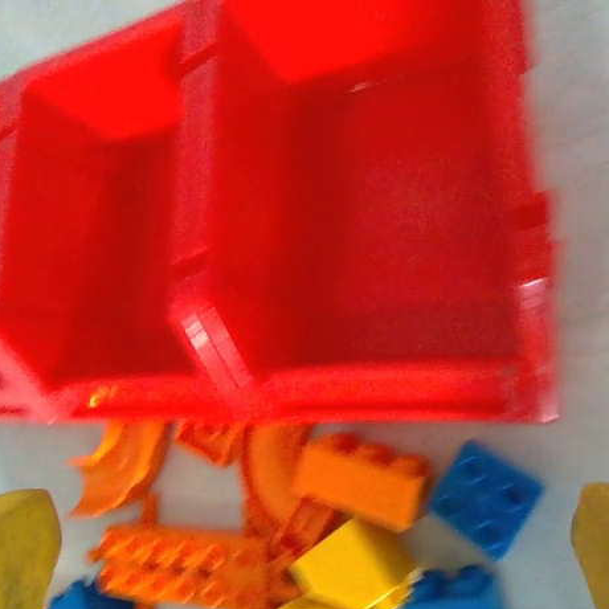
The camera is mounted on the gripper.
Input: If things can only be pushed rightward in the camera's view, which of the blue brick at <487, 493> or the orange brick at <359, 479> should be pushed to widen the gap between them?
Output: The blue brick.
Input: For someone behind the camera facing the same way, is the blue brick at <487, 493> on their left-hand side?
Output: No.
